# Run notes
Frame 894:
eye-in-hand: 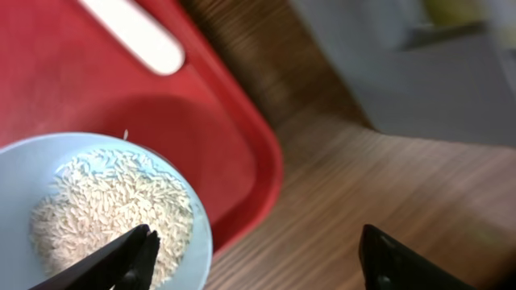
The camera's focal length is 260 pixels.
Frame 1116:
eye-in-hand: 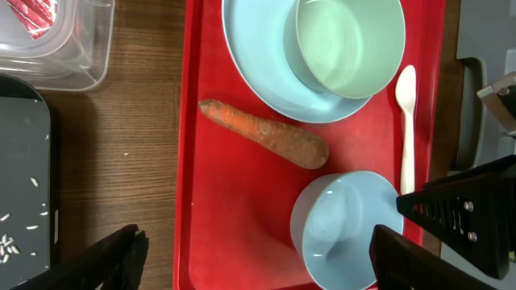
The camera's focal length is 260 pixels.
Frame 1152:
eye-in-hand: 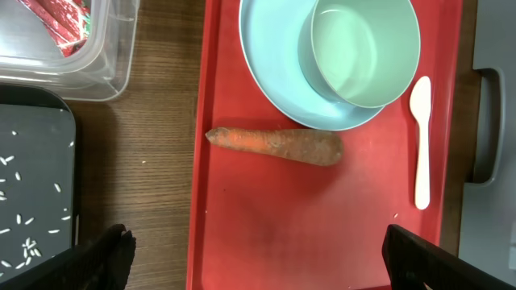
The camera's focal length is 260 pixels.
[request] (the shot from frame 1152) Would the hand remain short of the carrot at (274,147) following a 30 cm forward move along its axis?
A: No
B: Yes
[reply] A
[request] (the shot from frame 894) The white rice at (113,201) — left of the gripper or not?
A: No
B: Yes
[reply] B
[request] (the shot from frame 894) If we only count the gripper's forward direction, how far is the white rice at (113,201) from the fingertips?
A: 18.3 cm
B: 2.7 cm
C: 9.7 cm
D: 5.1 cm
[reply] D
